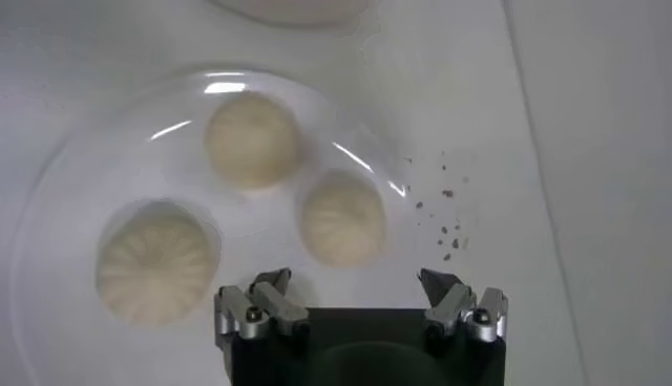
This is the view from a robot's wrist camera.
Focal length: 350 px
In terms of distance to the camera, between the baozi near x=341, y=217 and the plate near x=62, y=178 the larger belongs to the baozi.
The straight-line distance between the spot at x=520, y=71 and the baozi near x=341, y=217 is 319 mm.
The spot at x=520, y=71 has a depth from the camera of 452 mm.
The scene depth at the spot at x=278, y=184 is 321 mm.
From the camera, the spot at x=494, y=45 is more distant than the spot at x=76, y=157 by 189 mm.
